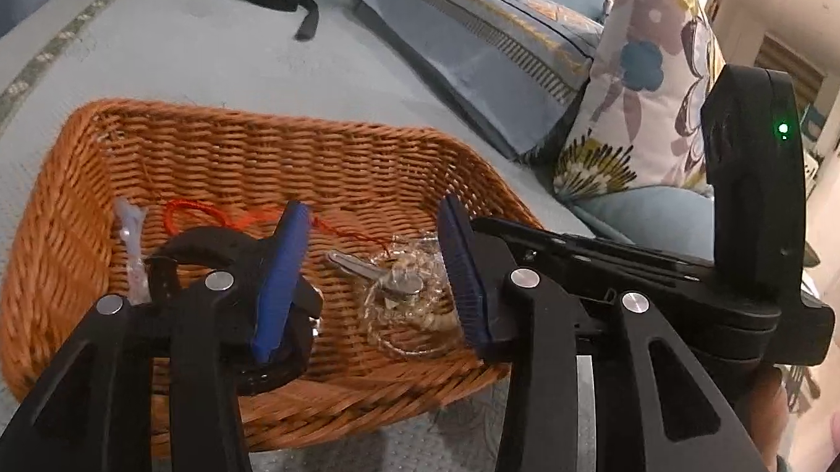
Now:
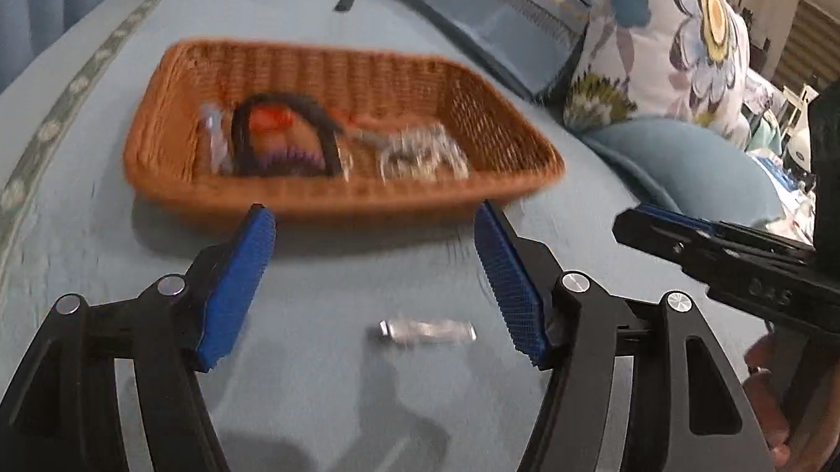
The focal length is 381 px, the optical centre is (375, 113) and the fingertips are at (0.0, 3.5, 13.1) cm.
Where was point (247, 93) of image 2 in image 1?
[179, 181]
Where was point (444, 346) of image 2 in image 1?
out of view
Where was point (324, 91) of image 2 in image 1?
[281, 176]
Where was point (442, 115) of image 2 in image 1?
[430, 205]
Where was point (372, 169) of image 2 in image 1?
[351, 310]
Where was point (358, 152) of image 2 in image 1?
[329, 281]
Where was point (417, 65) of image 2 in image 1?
[404, 140]
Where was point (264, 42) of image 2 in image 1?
[203, 107]
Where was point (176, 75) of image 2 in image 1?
[80, 158]
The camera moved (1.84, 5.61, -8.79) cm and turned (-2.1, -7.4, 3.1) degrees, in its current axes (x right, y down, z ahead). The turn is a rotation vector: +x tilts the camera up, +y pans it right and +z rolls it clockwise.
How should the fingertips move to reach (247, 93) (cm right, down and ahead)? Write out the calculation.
In image 1: (179, 181)
Lens distortion: too large to triangulate
Depth ≈ 32.2 cm
Right of the camera ≈ -11.3 cm
Down from the camera ≈ -1.7 cm
From the fingertips = (right, down, depth) - fingertips = (-11.3, -1.7, 32.2) - (0.0, 3.5, 13.1) = (-11.3, -5.2, 19.1) cm
Between the fingers? no
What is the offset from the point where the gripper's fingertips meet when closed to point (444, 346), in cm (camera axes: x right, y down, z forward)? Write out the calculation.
In image 1: out of view, so can't triangulate
Depth ≈ 18.0 cm
Right of the camera ≈ 3.8 cm
Down from the camera ≈ 12.9 cm
From the fingertips = (right, down, depth) - fingertips = (3.8, 12.9, 18.0) - (0.0, 3.5, 13.1) = (3.8, 9.4, 4.9) cm
Between the fingers? no
